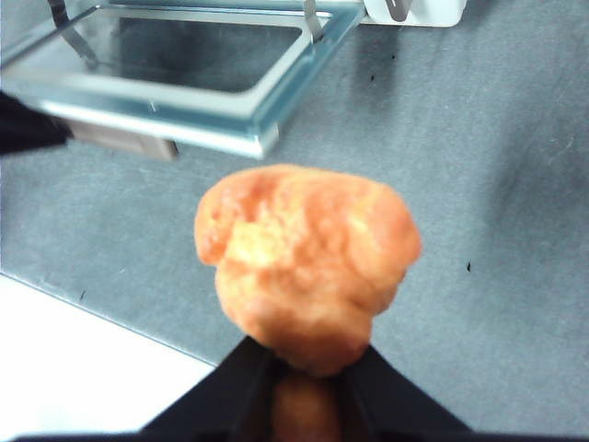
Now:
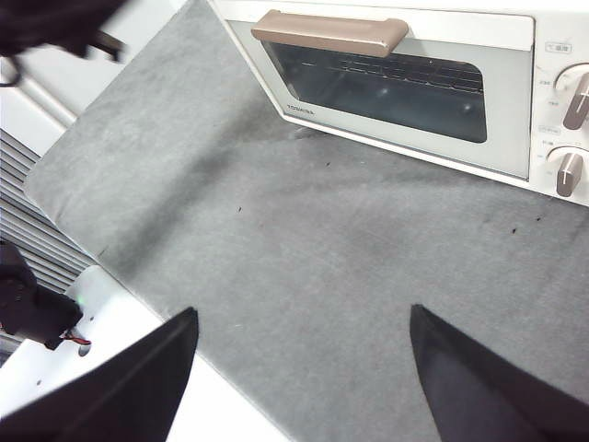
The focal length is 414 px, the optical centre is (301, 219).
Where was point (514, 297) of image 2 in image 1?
[385, 151]
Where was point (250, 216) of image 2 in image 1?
[97, 147]
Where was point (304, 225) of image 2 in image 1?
hidden
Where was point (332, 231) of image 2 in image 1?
hidden
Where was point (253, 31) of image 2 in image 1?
out of view
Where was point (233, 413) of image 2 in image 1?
[146, 358]
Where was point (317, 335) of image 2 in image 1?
hidden
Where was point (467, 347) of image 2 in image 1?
on the gripper
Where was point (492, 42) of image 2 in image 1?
out of view
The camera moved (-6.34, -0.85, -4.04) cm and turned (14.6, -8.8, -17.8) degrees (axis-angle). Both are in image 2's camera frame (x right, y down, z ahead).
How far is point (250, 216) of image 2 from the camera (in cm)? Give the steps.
In image 1: (97, 147)
Lens distortion: small
Corrected for the turn = (97, 147) rotated by (-14.6, 8.8, 17.8) degrees = (188, 208)
Shift in x = 188 − 250 = -62 px
Pixels from centre = 188 − 301 = -113 px
Depth = (focal length × move right − pixels from centre × move ahead) / shift = (414 × (-6.34) − (-113) × (-4.04)) / (-62) = (-2624.76 − 456.52) / (-62) = -3081.28 / (-62) = 49.7 cm
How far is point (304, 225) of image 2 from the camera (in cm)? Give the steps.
In image 1: hidden, so can't triangulate
Depth by eye ≈ 46.5 cm
